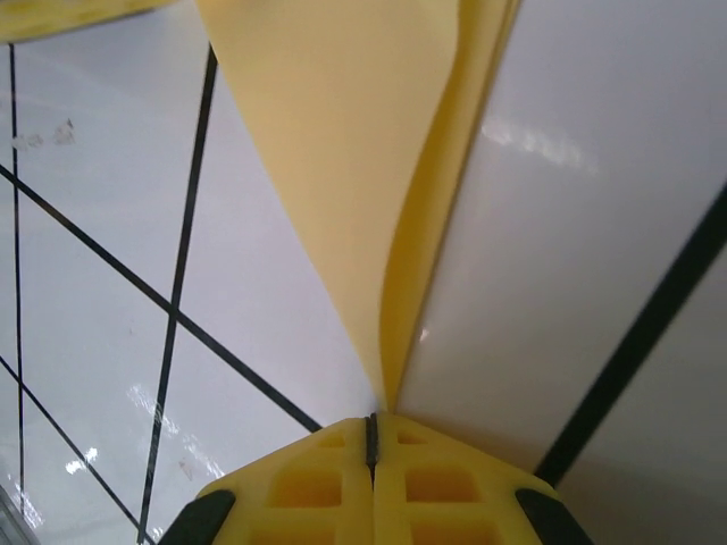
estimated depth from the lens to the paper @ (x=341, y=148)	82 mm
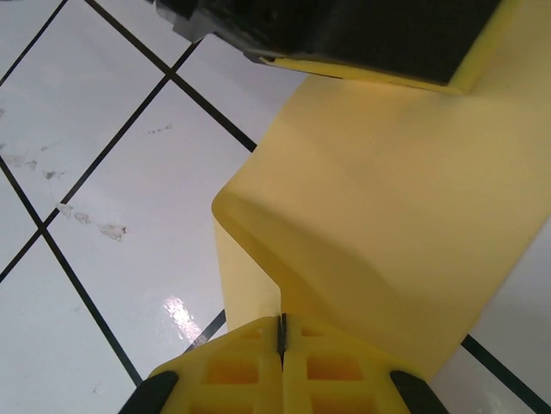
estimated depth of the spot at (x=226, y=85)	149 mm
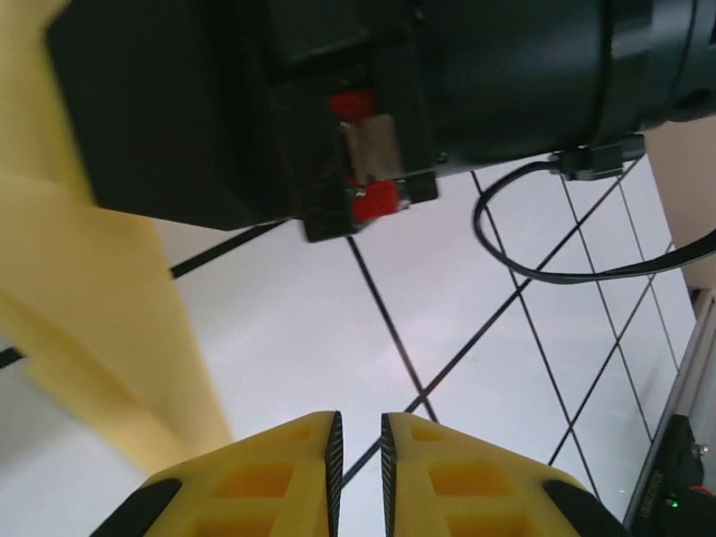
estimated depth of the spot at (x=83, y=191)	95 mm
